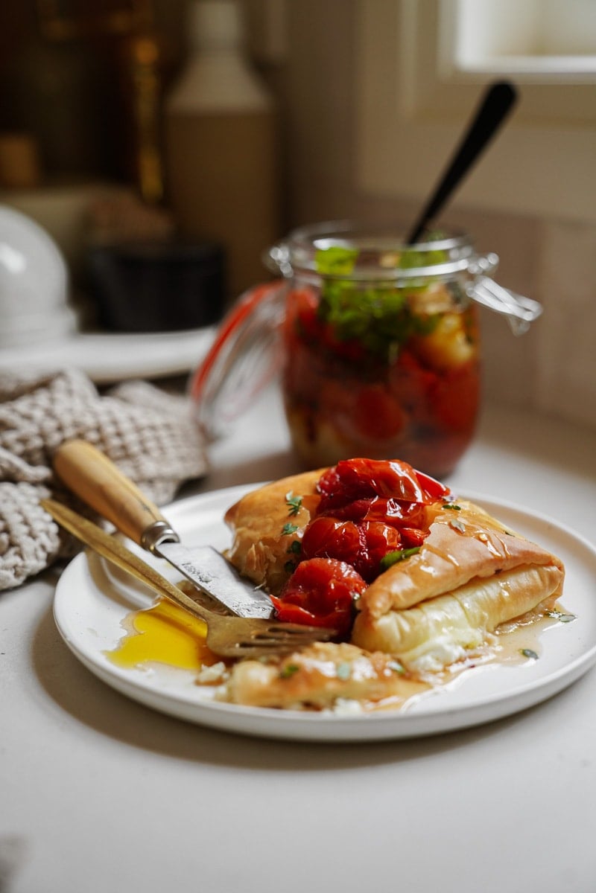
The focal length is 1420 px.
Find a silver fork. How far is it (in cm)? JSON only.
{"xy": [217, 625], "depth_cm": 60.1}
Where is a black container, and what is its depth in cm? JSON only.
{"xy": [157, 285], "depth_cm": 96.8}
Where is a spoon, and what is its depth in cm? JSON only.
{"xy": [467, 150], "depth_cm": 78.9}
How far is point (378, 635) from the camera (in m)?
0.576
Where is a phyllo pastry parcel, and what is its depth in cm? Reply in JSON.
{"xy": [389, 563], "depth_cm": 60.2}
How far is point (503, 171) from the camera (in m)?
0.895
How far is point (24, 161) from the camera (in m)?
1.147
